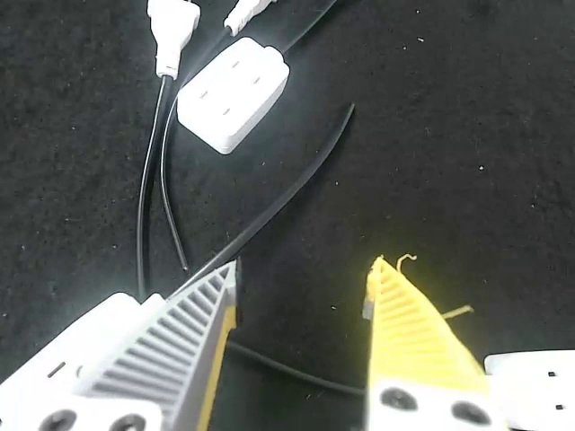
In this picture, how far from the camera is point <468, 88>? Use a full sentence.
Relative to the camera, point <468, 88> sits at a depth of 22.5cm.
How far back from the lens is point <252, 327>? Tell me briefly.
Point <252, 327> appears at a camera distance of 16.0cm.
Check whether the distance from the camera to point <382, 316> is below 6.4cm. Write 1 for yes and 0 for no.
0
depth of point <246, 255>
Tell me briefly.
Point <246, 255> lies at roughly 16.9cm from the camera.
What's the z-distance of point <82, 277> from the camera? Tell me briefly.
The camera is separated from point <82, 277> by 15.5cm.
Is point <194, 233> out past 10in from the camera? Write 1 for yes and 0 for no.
0
